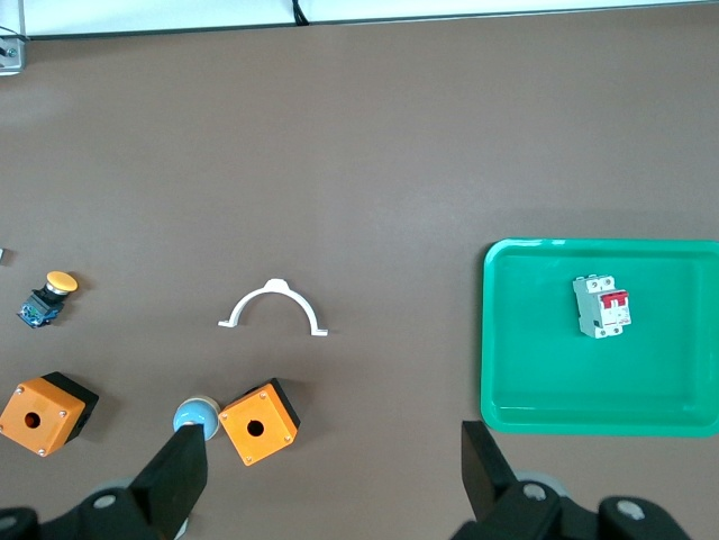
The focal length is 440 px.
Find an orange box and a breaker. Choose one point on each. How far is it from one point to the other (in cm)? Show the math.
Orange box: pixel (261, 422), depth ≈ 55.8 cm
Breaker: pixel (602, 303), depth ≈ 53.3 cm
Gap in the image plane ≈ 45.4 cm
Depth gap = 55.8 − 53.3 = 2.5 cm
Total distance = √(gap in the image plane² + depth gap²) = √(45.4² + 2.5²) = 45.5 cm
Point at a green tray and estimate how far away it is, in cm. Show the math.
Location: (553, 379)
Edges: (599, 434), (601, 240)
Apparent size = √((601 − 599)² + (434 − 240)²) = 194 px
Physical size ≈ 26.1 cm
Distance from the camera = focal length × physical size / apparent size = 440 × 26.1 / 194 = 59.2 cm
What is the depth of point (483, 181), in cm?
60.1
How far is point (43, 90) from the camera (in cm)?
61.5
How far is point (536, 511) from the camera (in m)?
0.097
